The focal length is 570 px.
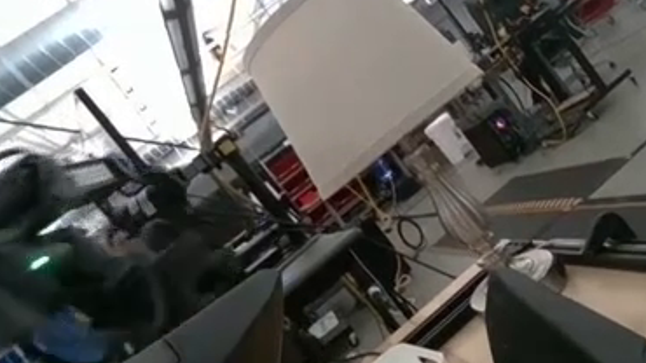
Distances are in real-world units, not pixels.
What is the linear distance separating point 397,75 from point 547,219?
2.904 metres

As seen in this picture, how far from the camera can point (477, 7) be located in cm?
450.8

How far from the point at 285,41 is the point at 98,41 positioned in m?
3.240

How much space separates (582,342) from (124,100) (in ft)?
14.444

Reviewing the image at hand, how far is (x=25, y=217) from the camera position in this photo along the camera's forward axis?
44.2 cm

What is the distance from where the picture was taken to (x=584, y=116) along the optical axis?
435.4 centimetres

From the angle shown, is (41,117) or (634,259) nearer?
(634,259)

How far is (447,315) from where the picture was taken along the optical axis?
0.869 m

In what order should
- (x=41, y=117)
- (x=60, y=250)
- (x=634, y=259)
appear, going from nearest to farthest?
(x=60, y=250)
(x=634, y=259)
(x=41, y=117)

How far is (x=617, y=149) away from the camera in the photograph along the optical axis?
10.954ft

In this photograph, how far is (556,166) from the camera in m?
3.873

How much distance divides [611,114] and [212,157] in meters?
3.285

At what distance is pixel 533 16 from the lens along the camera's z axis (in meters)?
4.471

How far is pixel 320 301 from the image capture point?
138.8 centimetres

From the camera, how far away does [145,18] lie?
362.1 cm

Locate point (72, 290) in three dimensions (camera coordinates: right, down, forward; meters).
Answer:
(-0.195, 0.085, 0.439)

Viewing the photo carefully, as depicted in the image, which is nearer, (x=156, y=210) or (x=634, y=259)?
(x=634, y=259)

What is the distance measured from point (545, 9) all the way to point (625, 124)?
1.313 metres

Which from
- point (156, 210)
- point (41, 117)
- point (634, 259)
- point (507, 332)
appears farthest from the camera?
point (41, 117)

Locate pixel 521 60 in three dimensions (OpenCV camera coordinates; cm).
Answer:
(158.4, -96.7, 449.6)

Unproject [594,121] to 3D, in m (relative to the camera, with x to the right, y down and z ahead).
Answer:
(2.012, -0.445, 4.142)

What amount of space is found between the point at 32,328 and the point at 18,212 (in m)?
0.101

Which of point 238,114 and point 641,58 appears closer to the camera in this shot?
point 238,114
